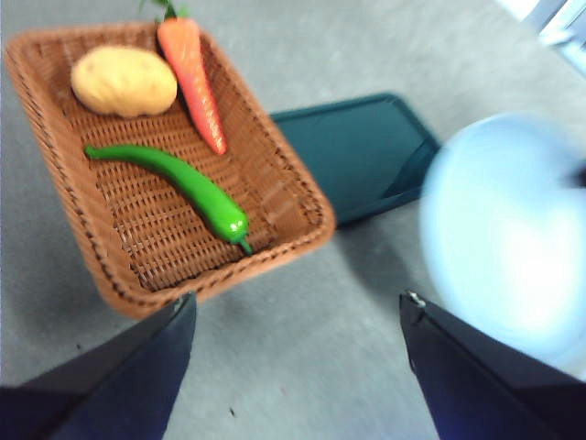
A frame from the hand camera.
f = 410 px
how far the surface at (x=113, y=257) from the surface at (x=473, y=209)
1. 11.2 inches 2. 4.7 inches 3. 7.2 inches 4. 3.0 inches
1
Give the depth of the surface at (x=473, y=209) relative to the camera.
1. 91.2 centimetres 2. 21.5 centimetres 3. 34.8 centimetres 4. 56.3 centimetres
3
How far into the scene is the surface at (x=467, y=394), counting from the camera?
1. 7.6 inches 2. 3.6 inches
2
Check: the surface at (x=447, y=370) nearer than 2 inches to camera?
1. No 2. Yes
1
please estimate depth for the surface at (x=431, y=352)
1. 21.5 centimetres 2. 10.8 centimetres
2
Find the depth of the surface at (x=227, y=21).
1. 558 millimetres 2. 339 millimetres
1
